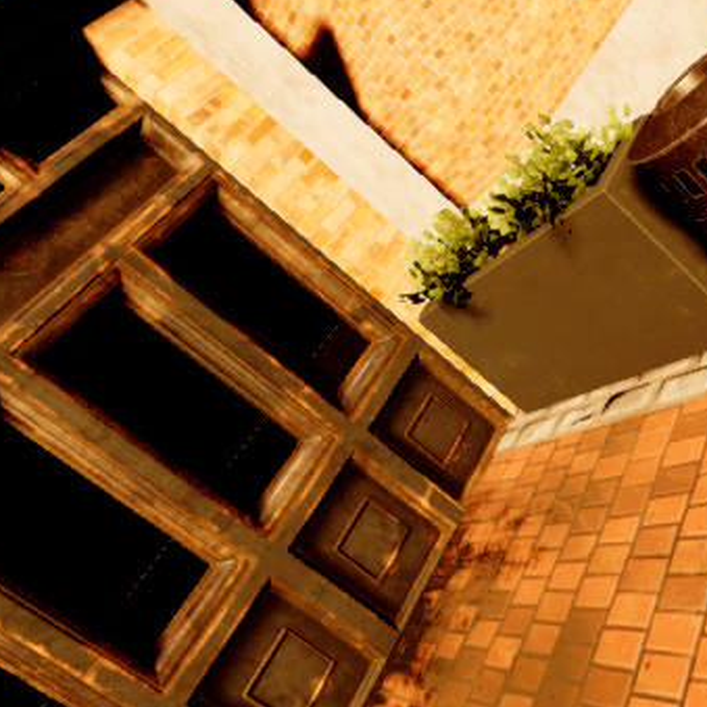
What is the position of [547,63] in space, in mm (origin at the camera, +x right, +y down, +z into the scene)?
(1508, -2239, 4955)

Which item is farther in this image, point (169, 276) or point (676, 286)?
point (169, 276)

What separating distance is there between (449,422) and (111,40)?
2.70 metres

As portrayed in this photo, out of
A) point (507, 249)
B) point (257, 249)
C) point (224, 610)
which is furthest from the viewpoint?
point (257, 249)

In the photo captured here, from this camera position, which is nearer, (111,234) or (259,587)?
(259,587)

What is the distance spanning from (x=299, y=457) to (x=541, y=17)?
3.97 m

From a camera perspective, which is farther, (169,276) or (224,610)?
(169,276)

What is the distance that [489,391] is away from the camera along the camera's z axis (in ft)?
12.9

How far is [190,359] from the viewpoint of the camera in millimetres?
3527

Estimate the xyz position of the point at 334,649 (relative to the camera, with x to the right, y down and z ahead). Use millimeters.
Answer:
(-71, 1425, 3282)

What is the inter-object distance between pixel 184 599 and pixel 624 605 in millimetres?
1994

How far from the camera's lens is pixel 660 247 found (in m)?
2.32

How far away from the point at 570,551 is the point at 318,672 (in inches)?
55.3

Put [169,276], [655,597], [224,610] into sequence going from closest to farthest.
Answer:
[655,597]
[224,610]
[169,276]

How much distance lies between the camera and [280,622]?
3228mm

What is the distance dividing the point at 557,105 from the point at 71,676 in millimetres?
4603

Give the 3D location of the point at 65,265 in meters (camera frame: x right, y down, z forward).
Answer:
(-1.33, -0.42, 3.35)

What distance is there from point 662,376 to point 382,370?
1.54 meters

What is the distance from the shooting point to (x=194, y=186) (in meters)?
3.64

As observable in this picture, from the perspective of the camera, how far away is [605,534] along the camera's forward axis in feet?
8.03

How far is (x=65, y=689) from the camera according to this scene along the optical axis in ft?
9.39

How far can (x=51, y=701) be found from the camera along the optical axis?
2917 millimetres

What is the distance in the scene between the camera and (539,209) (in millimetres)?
2333
